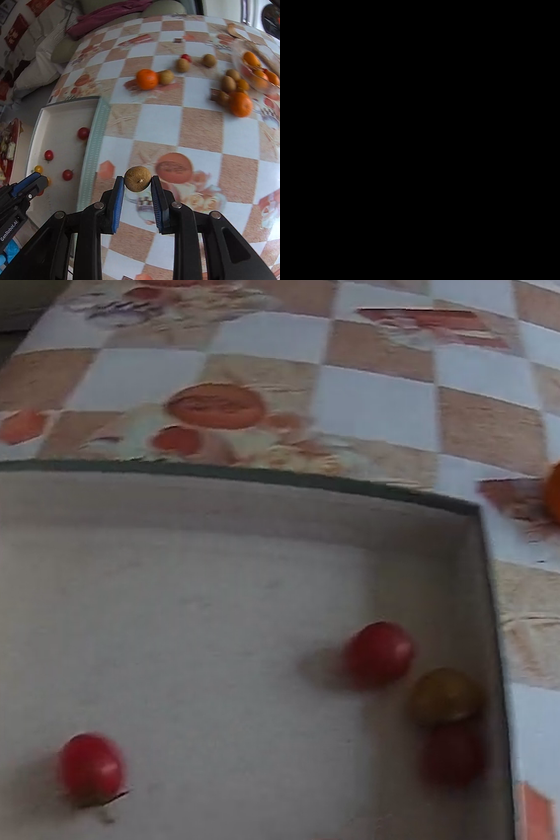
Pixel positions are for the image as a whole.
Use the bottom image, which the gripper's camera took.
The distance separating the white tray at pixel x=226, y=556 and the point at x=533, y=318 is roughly 33.5cm.
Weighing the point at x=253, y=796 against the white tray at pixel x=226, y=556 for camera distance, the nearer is the point at x=253, y=796.
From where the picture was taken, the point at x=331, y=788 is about 19.1cm away.
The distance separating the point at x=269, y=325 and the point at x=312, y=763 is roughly 28.5cm.
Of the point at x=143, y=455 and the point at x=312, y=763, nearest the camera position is the point at x=312, y=763.
